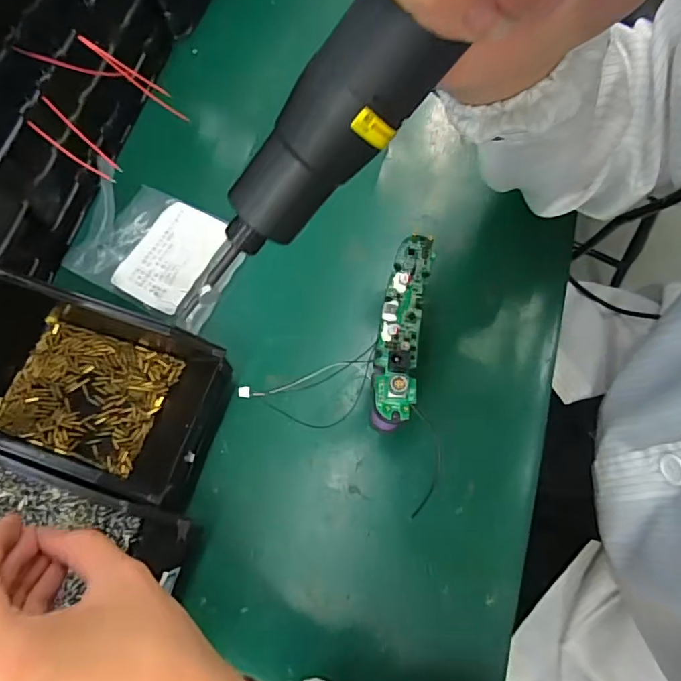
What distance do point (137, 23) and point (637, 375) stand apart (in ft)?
1.662

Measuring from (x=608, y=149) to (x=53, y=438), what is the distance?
1.357 ft

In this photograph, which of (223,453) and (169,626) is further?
(223,453)

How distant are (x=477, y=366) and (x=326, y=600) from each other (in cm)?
20.0

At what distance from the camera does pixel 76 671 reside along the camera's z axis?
19.8 cm

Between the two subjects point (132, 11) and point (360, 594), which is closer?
point (360, 594)

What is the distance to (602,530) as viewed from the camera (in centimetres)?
38.6

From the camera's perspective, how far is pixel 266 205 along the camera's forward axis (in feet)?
0.524

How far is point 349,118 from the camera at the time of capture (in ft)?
0.464

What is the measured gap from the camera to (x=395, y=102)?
142mm

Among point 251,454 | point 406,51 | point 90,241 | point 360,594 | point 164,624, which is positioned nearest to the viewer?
point 406,51

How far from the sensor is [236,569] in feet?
1.092

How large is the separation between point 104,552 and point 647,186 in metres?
0.382

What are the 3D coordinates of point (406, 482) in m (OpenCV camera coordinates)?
(0.046, 0.099, 0.348)

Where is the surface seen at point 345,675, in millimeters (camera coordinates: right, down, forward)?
(3, 203, 305)

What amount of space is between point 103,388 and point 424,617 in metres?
0.273

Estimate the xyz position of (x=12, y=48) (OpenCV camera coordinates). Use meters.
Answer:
(-0.218, -0.194, 0.333)

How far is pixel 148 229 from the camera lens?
1.351ft

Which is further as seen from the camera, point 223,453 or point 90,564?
point 223,453

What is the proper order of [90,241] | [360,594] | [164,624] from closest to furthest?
[164,624] → [360,594] → [90,241]

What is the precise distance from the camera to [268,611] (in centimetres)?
32.3

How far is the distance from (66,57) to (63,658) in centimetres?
39.1

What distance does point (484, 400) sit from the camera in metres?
0.378
